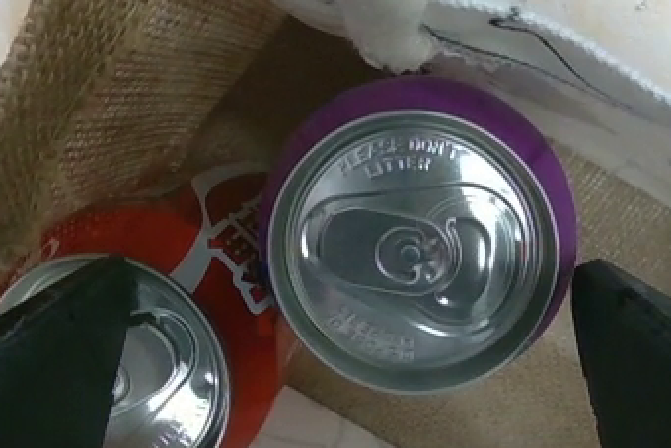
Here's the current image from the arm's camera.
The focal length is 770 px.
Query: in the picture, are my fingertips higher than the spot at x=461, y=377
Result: Yes.
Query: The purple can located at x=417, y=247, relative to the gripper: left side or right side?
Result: That's right.
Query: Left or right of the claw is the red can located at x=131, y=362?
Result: Left, no doubt.
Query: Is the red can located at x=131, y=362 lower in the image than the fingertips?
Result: Yes.
